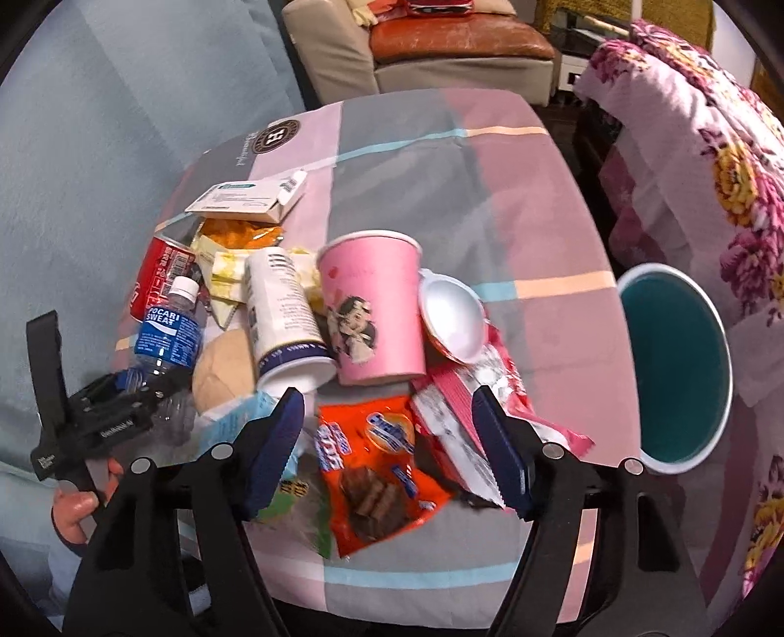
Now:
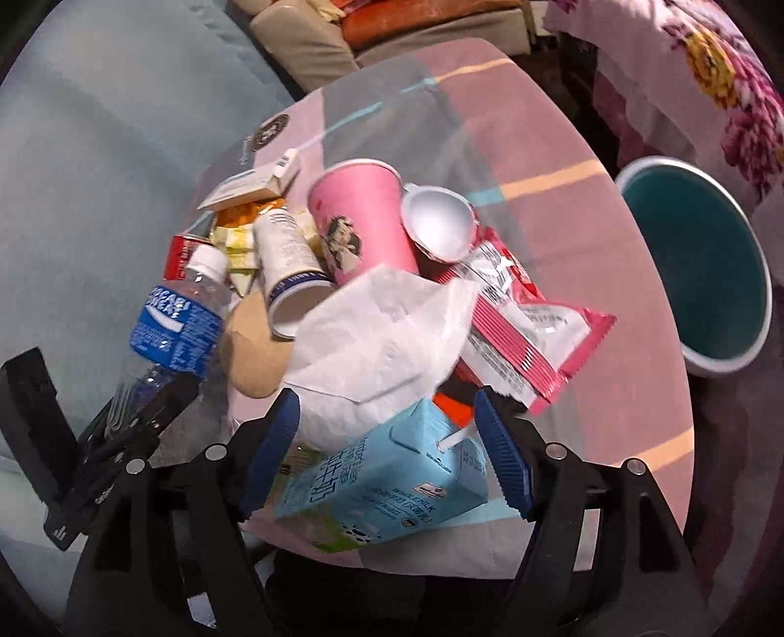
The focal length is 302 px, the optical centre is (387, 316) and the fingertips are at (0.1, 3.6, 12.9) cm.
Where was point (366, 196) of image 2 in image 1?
[386, 277]
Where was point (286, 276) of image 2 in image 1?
[285, 344]
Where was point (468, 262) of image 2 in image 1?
[474, 371]
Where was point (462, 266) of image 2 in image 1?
[468, 373]
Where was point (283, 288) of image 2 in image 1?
[280, 358]
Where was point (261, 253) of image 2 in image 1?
[255, 299]
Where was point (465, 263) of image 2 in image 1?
[471, 371]
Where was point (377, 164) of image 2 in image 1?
[401, 239]
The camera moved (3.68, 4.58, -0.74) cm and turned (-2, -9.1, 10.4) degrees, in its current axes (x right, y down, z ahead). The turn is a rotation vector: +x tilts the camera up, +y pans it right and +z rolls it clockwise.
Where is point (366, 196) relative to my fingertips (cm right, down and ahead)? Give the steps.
In image 1: (386, 277)
Lens distortion: too large to triangulate
Depth ≈ 17.9 cm
Right of the camera ≈ -1.3 cm
Down from the camera ≈ -7.5 cm
Offset = (right, down, depth) - fingertips = (-1.3, -7.5, 17.9) - (0.1, 3.6, 12.9) = (-1.4, -11.1, 5.0) cm
Between the fingers? no
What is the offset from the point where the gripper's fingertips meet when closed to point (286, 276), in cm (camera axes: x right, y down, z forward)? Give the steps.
In image 1: (285, 344)
Lens distortion: small
Without the rotation = (285, 344) rotated by (2, 9.1, -10.4) degrees = (342, 346)
Disparity in y = 346 - 276 = 70 px
Pixels from centre = 346 - 316 = 30 px
Depth = (focal length * move down - pixels from centre * move ahead) / disparity = (302 * 4.58 - 30 * (-0.74)) / 70 = (1383.16 - (-22.2)) / 70 = 1405.36 / 70 = 20.1 cm
Right of the camera ≈ -7.0 cm
Down from the camera ≈ -2.7 cm
Offset = (right, down, depth) - fingertips = (-7.0, -2.7, 20.1) - (0.1, 3.6, 12.9) = (-7.1, -6.3, 7.2) cm
Between the fingers? no
